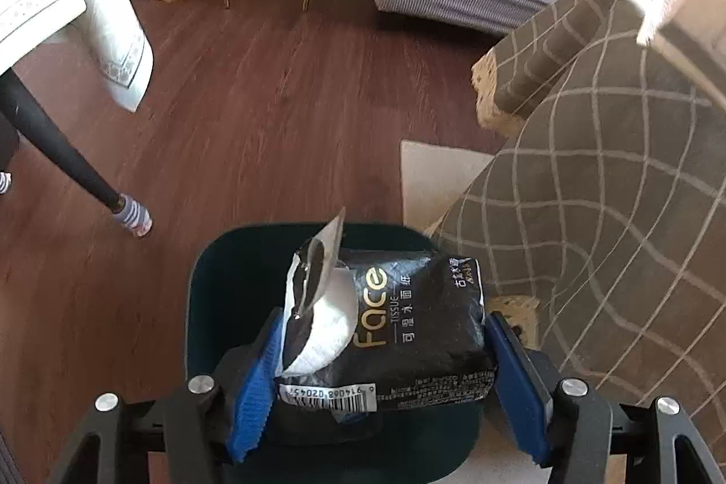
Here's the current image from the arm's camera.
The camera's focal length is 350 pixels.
The package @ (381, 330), compared to the dark green trash bin @ (238, 276), appears on the right side in the image.
the depth move for the package to reach the dark green trash bin @ (238, 276), relative to the camera, is farther
